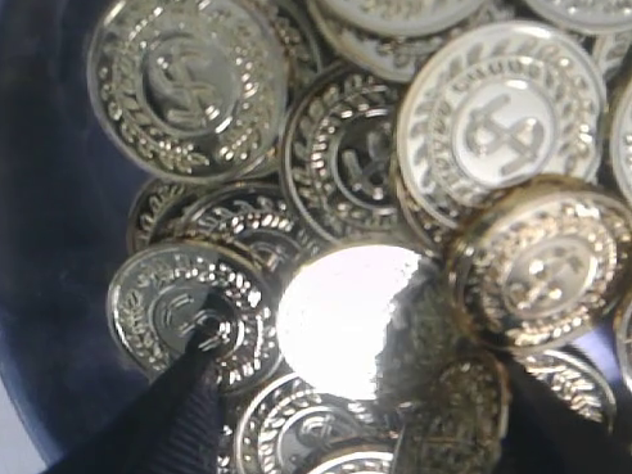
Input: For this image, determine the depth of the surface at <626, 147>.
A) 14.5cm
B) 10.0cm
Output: B) 10.0cm
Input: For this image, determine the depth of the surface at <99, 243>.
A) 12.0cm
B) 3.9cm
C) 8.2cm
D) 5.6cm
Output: A) 12.0cm
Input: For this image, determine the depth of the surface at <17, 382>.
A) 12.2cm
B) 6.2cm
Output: A) 12.2cm
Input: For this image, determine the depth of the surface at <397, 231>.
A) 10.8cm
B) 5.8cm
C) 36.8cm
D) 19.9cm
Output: A) 10.8cm
